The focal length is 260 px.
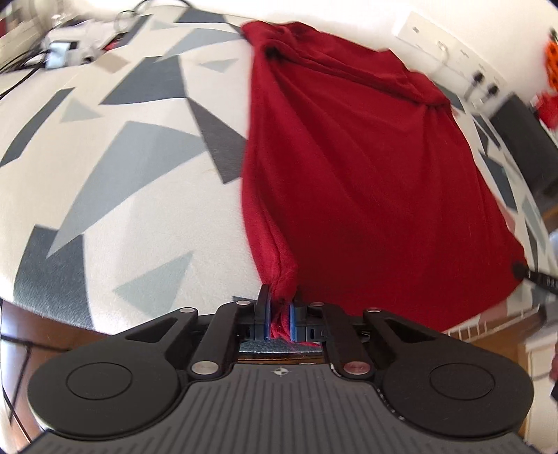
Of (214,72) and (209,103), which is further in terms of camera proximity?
(214,72)

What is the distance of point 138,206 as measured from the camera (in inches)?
6.90

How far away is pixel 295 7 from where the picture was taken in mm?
406

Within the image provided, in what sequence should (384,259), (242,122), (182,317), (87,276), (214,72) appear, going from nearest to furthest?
(182,317), (87,276), (384,259), (242,122), (214,72)

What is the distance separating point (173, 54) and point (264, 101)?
0.192 meters

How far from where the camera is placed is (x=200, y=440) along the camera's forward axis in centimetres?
3.6

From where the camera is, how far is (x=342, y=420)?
4.2cm

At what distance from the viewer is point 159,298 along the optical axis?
5.93 inches

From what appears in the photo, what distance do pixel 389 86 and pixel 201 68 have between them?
0.972 ft

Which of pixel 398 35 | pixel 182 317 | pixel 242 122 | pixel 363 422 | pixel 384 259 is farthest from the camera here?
pixel 398 35

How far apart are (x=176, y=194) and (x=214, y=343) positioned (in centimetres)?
14.6

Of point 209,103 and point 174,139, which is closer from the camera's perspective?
point 174,139

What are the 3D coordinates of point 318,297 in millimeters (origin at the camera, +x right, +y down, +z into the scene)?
(26, 46, 172)

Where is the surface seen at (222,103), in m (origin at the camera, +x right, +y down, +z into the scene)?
(-0.062, -0.137, 0.255)

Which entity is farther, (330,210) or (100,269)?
(330,210)

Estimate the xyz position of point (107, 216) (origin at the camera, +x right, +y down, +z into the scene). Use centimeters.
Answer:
(-12.9, -1.0, 16.5)

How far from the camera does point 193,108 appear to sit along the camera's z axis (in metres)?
0.242

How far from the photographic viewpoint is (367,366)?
0.197 ft

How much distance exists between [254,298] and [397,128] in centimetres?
29.0

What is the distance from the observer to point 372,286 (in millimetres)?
187

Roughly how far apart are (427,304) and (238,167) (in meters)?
0.204

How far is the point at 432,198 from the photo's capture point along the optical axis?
10.26 inches

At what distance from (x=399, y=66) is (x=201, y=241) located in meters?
0.487
